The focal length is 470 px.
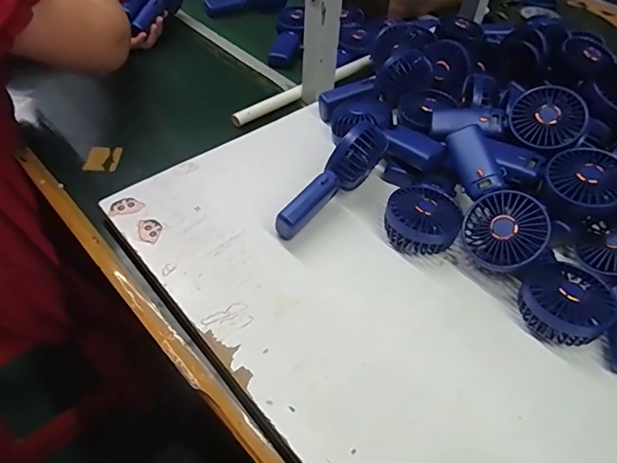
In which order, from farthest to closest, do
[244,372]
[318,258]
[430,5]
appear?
[430,5], [318,258], [244,372]

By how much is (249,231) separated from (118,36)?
0.401 meters

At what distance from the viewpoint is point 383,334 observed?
0.479 m

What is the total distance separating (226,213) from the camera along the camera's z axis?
22.64 inches

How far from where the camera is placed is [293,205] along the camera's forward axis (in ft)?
1.746

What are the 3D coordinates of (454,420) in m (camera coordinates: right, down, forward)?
(0.131, 0.170, 0.422)

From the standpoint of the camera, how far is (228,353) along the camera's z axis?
1.489ft

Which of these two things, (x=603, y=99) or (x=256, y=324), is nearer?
(x=256, y=324)

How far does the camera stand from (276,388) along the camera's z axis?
43.4 cm

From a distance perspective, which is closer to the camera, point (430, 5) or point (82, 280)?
point (82, 280)

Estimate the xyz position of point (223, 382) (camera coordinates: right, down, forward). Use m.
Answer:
(-0.083, 0.147, 0.458)

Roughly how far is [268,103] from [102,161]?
26.6 cm

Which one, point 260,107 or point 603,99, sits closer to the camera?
point 603,99

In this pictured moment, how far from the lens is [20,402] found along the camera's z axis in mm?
1157

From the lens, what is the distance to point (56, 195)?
62.1cm

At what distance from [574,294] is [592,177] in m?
0.144

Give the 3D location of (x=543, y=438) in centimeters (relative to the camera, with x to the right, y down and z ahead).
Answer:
(21.2, 18.6, 42.3)

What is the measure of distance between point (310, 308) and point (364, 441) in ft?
0.463

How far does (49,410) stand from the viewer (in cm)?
113.6

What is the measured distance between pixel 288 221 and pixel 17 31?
1.277 feet

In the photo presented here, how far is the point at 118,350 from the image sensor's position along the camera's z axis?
1162 millimetres

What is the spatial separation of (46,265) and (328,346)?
0.481 meters

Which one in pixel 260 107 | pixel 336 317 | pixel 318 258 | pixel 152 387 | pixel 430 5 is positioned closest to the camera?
pixel 336 317
